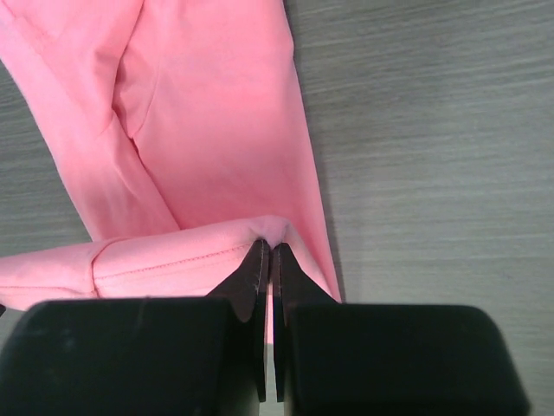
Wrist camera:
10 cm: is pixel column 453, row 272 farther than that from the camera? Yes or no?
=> yes
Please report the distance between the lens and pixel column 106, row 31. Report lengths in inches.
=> Around 8.1 in.
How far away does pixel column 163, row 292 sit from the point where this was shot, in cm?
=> 18.4 cm.
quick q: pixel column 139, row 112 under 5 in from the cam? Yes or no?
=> no
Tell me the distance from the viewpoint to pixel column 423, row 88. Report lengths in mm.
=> Somewhere near 193 mm.
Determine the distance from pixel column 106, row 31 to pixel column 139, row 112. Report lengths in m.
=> Best guess: 0.051 m.
